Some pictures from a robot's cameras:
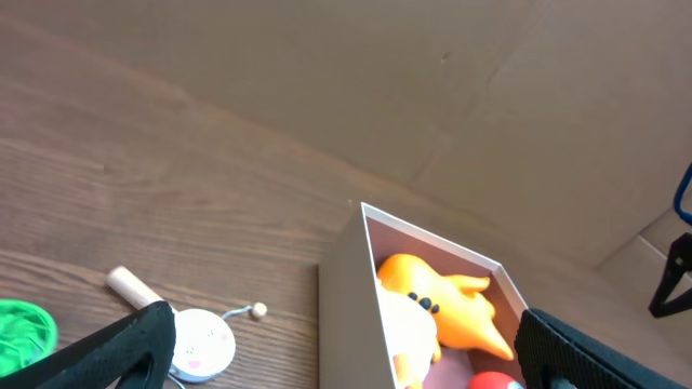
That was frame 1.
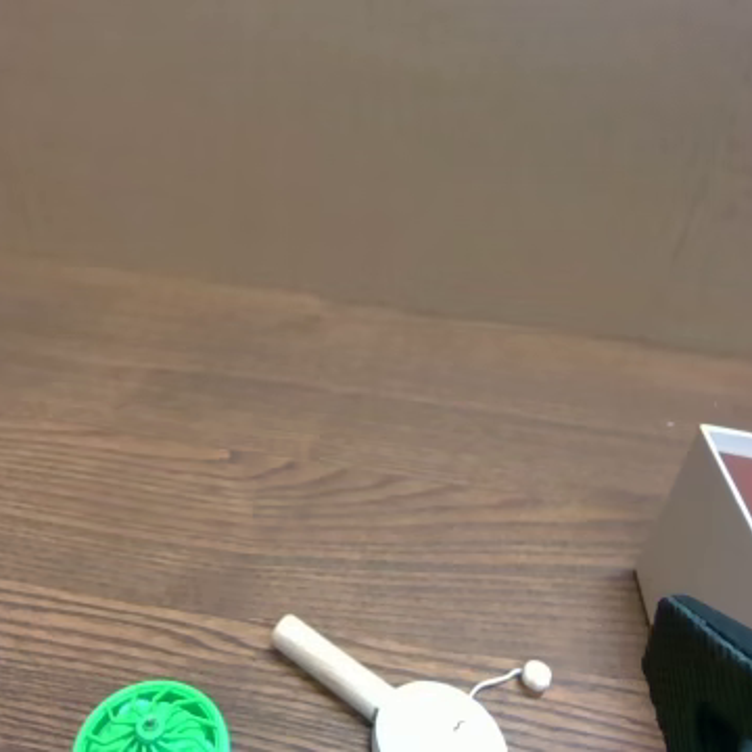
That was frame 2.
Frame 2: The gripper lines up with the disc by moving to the left.
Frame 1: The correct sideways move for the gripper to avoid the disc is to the right.
